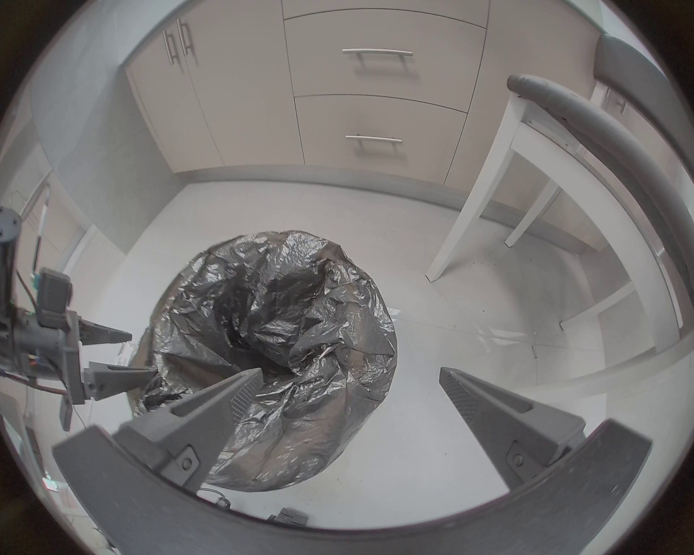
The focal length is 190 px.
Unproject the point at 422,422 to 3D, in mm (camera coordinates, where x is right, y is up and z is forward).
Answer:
(152, -287, 299)

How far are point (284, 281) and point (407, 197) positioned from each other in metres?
0.61

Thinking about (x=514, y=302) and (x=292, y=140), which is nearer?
(x=514, y=302)

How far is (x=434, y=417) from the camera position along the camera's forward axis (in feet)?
0.99

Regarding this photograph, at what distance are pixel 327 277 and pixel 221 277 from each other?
12.8 cm

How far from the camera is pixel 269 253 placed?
0.629ft

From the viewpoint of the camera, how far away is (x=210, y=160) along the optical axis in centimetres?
59.5

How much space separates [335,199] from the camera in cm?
63.0

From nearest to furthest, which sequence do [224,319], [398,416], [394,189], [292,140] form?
1. [224,319]
2. [398,416]
3. [292,140]
4. [394,189]

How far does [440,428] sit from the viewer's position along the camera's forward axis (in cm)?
28.9

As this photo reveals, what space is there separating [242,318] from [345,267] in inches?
5.93

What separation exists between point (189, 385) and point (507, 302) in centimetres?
68.0

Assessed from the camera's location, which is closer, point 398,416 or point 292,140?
point 398,416

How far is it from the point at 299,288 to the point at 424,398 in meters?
0.34

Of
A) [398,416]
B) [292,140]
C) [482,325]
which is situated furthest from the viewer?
[292,140]

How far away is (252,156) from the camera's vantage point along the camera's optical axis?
1.856ft

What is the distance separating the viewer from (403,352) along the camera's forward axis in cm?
37.5

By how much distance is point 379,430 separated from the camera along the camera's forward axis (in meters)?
0.30

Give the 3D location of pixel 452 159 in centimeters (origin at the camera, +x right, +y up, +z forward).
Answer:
(29.7, 32.9, 42.7)

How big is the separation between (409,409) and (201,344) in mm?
372

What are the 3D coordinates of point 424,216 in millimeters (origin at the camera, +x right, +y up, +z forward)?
(262, 202, 583)

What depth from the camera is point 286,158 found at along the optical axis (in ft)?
1.82

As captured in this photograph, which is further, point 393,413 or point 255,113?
point 255,113
